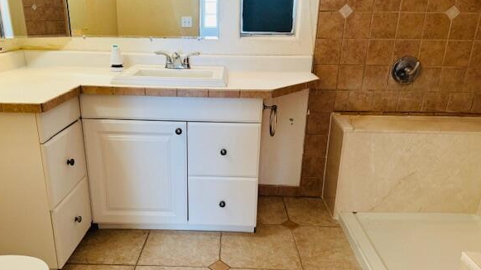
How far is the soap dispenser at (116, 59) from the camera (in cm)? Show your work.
Edges: (116, 44), (116, 71)
Real size ≈ 14.7 cm
Apparent size = 71 - 44 = 27 px
Focal length ≈ 380 px
Depth = focal length × real size / apparent size = 380 × 14.7 / 27 = 206.9 cm
